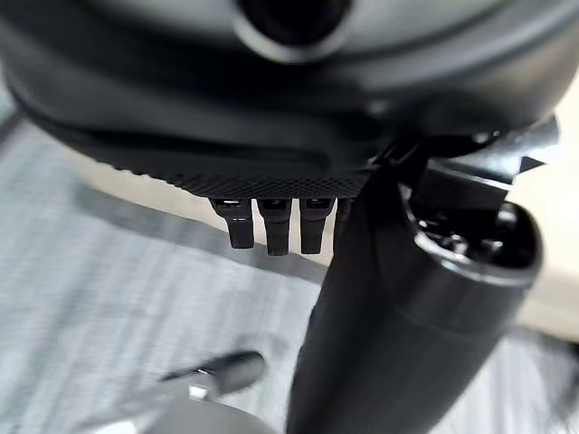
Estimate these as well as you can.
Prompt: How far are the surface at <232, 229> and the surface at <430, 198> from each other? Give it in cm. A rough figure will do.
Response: about 13 cm

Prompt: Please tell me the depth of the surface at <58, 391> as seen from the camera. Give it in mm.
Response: about 485 mm

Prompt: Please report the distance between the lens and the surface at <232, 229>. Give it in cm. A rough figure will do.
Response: about 17 cm

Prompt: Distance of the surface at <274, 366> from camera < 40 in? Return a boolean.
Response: true

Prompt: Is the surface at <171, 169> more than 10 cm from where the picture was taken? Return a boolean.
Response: false

